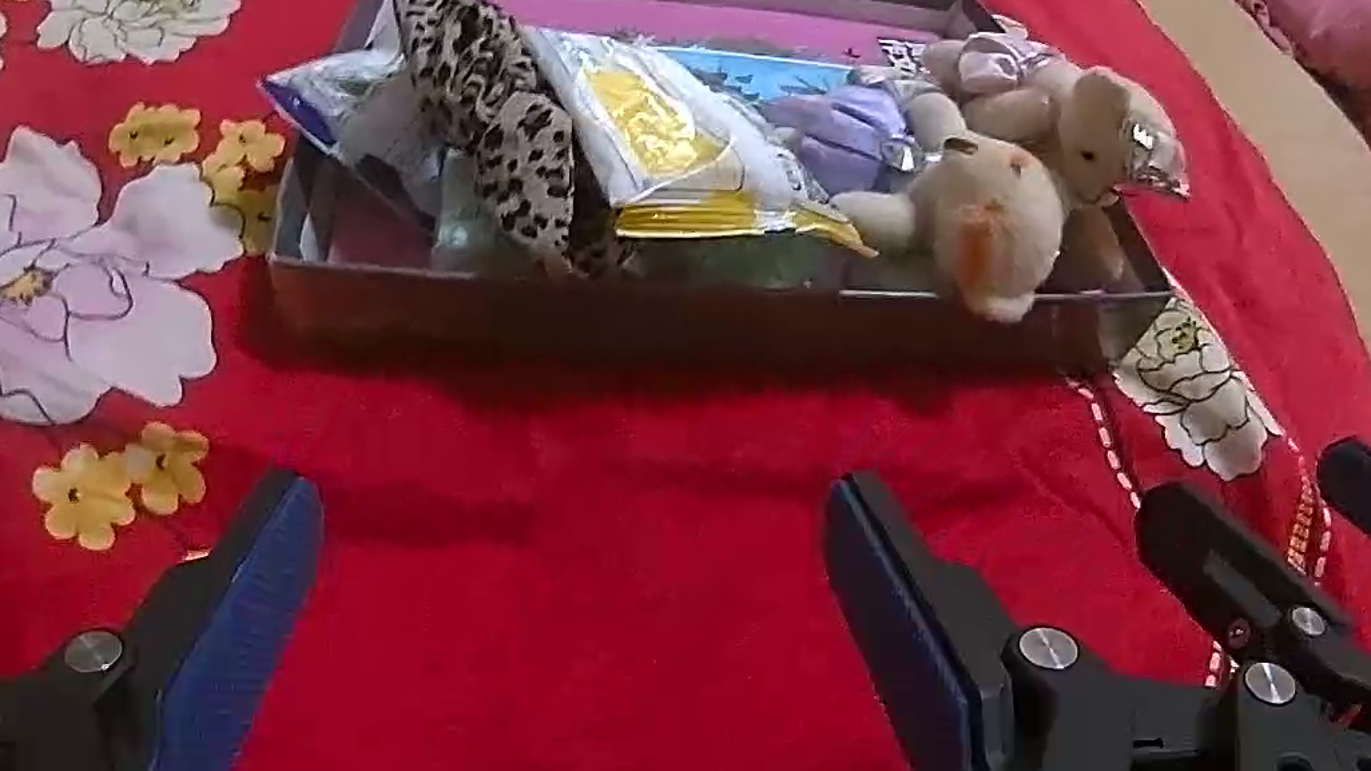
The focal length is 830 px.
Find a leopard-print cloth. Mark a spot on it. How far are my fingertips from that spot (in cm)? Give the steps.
Where the fingertips would meet: at (577, 479), depth ≈ 13.1 cm
Leopard-print cloth: at (492, 120), depth ≈ 22.2 cm
Ahead = object depth − fingertip depth = 22.2 − 13.1 = 9.1 cm
Right of the fingertips ≈ -2.3 cm
Down from the fingertips ≈ -7.4 cm
Distance = √(ahead² + right² + down²) = √(9.1² + (-2.3)² + (-7.4)²) = 12.0 cm
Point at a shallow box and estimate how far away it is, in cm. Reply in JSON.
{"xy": [699, 312], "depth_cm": 22.8}
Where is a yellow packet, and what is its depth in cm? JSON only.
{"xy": [678, 136], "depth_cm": 21.7}
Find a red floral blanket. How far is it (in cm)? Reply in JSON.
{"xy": [529, 456], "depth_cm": 22.2}
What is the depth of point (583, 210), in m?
0.21
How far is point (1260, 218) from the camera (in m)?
0.34
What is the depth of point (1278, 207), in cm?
34.8
